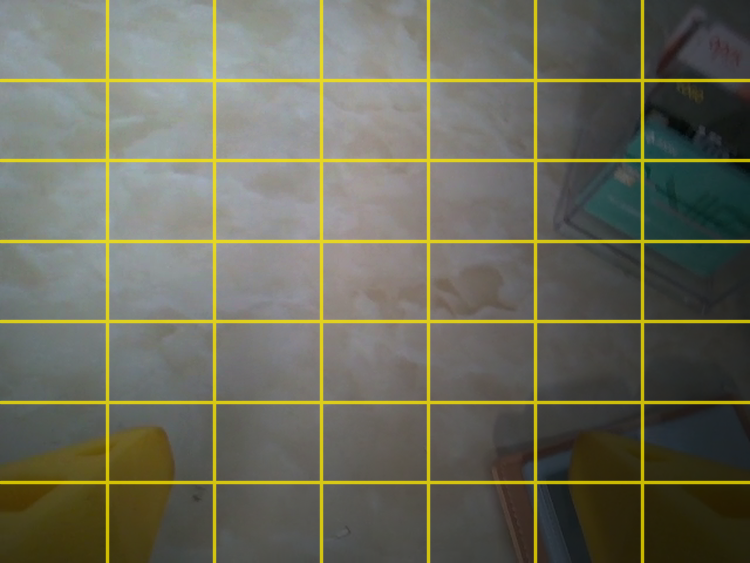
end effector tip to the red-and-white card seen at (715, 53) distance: 28.9 centimeters
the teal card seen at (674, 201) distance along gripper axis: 17.8 centimeters
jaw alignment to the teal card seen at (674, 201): right 16.7 centimeters; up 0.3 centimeters
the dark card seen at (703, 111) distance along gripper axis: 19.7 centimeters
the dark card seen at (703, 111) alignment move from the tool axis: right 18.1 centimeters; up 4.8 centimeters
